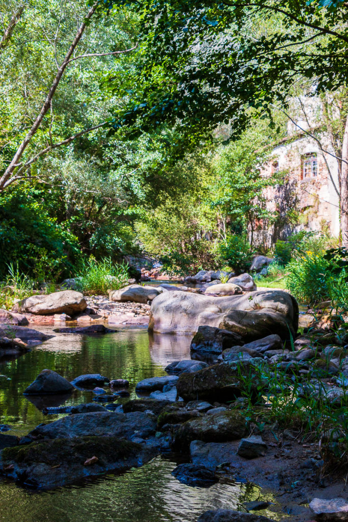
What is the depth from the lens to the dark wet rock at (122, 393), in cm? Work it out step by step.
Edge pixels: (114, 393), (129, 393)
Real span across the line of sight ~ 16.8 cm
Span in pixels = 129 - 114 = 15 px
Focal length ~ 470 px
Depth = focal length * real span / span in pixels = 470 * 16.8 / 15 = 526.4 cm
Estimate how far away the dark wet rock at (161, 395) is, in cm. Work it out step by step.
Edge pixels: (150, 393), (176, 397)
Real span across the line of sight ~ 29.4 cm
Span in pixels = sqrt((176 - 150)**2 + (397 - 393)**2) = 26 px
Depth = focal length * real span / span in pixels = 470 * 29.4 / 26 = 531.5 cm
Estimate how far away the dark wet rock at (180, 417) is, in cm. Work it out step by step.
Edge pixels: (157, 424), (202, 414)
Real span across the line of sight ~ 40.0 cm
Span in pixels = sqrt((202 - 157)**2 + (424 - 414)**2) = 46 px
Depth = focal length * real span / span in pixels = 470 * 40.0 / 46 = 408.7 cm
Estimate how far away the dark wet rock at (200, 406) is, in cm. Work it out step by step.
Edge pixels: (186, 403), (212, 407)
Real span across the line of sight ~ 24.5 cm
Span in pixels = sqrt((212 - 186)**2 + (407 - 403)**2) = 26 px
Depth = focal length * real span / span in pixels = 470 * 24.5 / 26 = 442.9 cm
